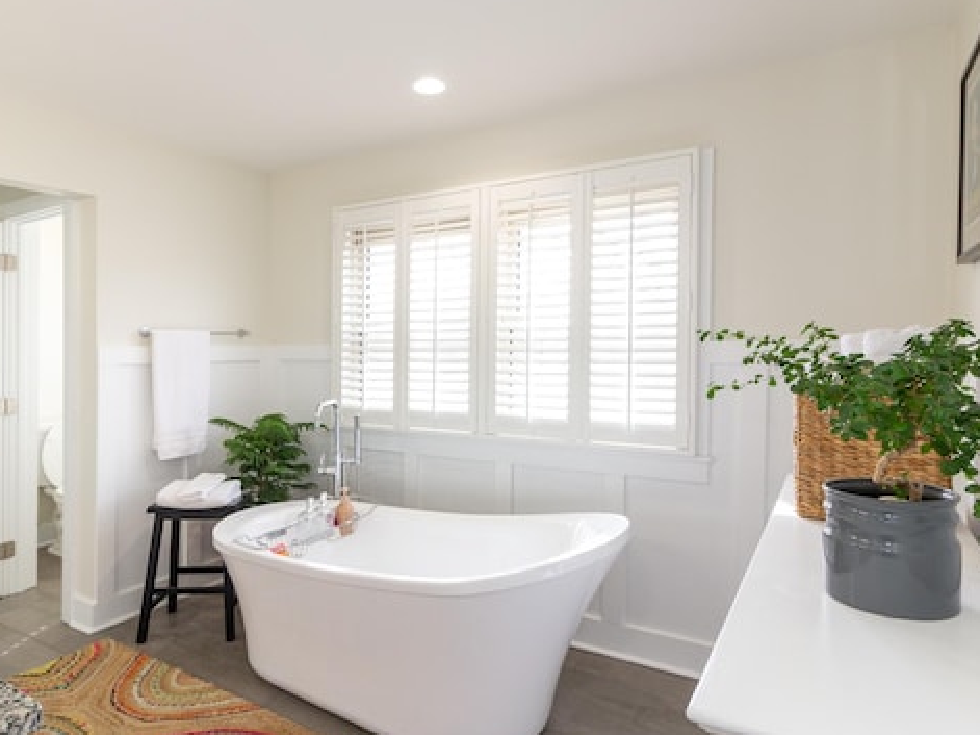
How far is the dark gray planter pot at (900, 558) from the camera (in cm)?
97.2
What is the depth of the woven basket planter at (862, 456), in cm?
152.9
